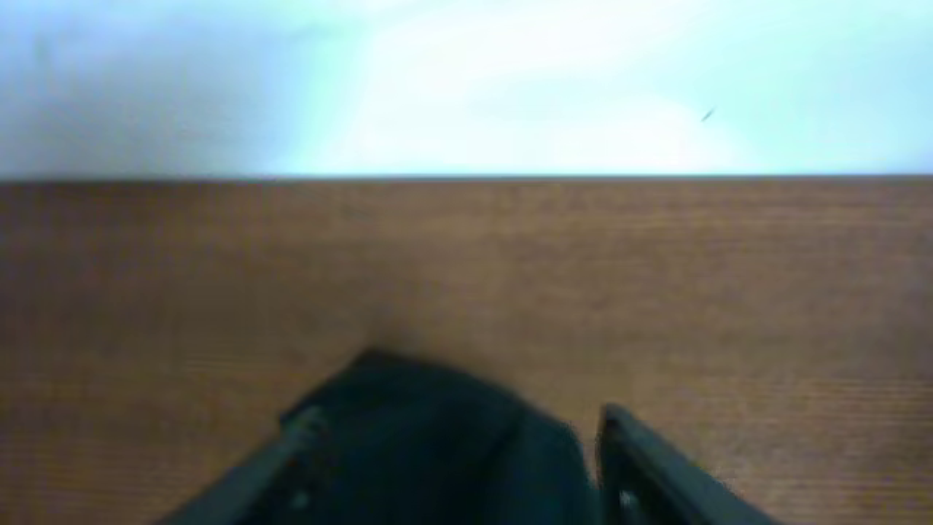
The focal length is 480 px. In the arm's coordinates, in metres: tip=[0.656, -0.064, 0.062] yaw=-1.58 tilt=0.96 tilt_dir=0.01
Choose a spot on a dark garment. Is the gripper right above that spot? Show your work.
Dark garment: pixel (445, 454)
Going straight down, the gripper lands at: (469, 462)
Offset right in the image: about -0.008 m
Offset up in the image: about 0.002 m
Image right, in the arm's axes = (cos(yaw), sin(yaw)) = (cos(-1.58), sin(-1.58)) = (-0.009, -1.000)
Image up, in the arm's axes = (-sin(yaw), cos(yaw)) = (1.000, -0.009)
Move = offset right * image right + offset up * image up = -0.008 * (-0.009, -1.000) + 0.002 * (1.000, -0.009) = (0.002, 0.008) m
Goal = tip + move = (0.656, -0.064) + (0.002, 0.008) = (0.658, -0.056) m
Distance to move = sqrt(0.002^2 + 0.008^2) = 0.008 m
Lined up (within 0.02 m)? 0.008 < 0.02, so yes
